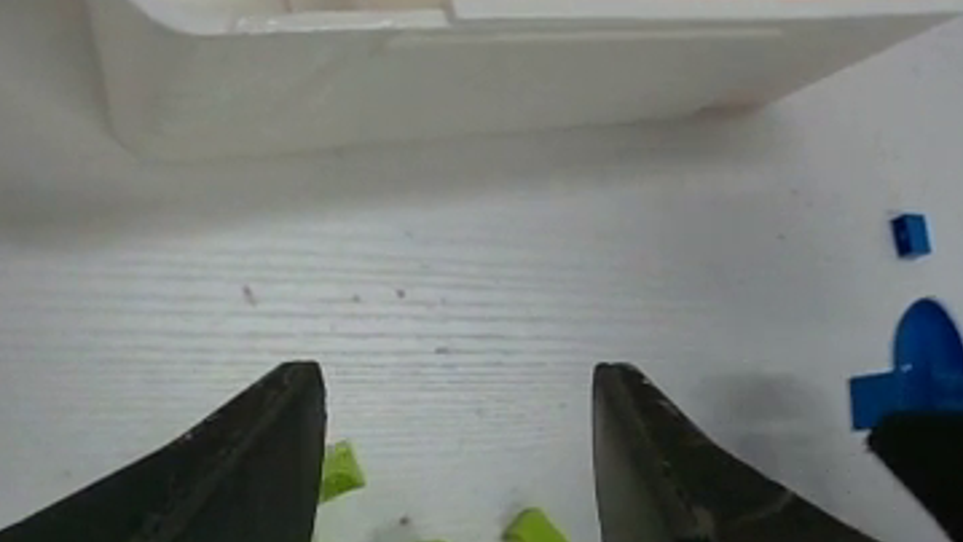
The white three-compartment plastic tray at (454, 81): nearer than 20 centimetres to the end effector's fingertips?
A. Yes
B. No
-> A. Yes
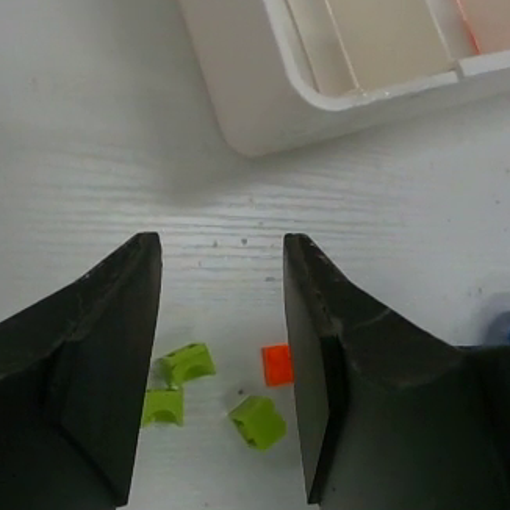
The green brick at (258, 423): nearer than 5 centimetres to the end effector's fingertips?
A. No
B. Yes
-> A. No
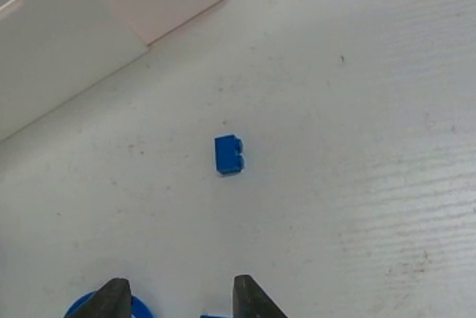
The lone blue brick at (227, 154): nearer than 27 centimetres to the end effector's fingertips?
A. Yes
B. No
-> A. Yes
